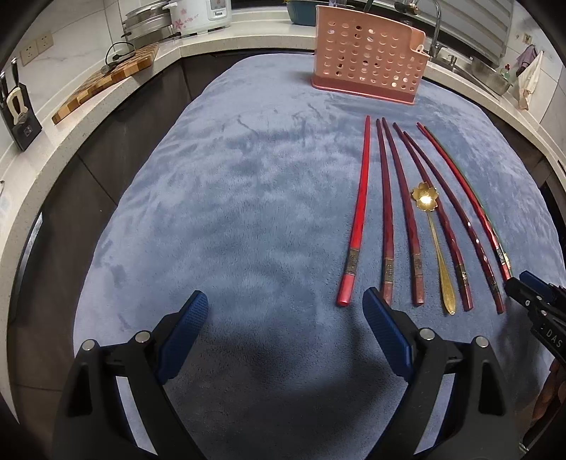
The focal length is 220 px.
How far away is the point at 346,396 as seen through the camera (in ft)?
0.325

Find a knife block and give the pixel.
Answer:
(19, 113)

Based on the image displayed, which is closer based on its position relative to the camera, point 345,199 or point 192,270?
point 192,270

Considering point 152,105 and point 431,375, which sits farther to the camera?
point 152,105

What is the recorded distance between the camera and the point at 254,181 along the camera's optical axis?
0.177 metres

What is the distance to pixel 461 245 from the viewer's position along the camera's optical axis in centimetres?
14.8

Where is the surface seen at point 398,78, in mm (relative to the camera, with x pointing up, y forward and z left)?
(240, 246, -183)

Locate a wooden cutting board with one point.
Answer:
(105, 81)

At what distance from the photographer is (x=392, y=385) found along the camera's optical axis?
0.327ft

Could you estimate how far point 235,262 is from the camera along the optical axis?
0.141 metres

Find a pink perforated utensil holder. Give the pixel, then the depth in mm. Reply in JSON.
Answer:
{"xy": [369, 57], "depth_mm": 224}

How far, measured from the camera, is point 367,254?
14.6cm

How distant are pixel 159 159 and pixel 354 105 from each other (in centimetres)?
26.1

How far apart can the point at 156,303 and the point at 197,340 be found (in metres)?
0.039

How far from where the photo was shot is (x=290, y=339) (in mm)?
119

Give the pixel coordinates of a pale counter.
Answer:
(70,117)

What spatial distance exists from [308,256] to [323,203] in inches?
1.84

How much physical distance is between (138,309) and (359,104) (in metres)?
0.346

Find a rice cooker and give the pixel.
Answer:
(198,14)

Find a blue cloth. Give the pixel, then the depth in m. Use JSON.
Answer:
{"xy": [248, 198], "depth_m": 0.167}

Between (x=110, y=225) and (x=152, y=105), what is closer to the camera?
(x=110, y=225)

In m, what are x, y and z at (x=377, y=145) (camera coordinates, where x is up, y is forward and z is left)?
(0.092, 0.210, -0.102)

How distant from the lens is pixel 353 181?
0.180m
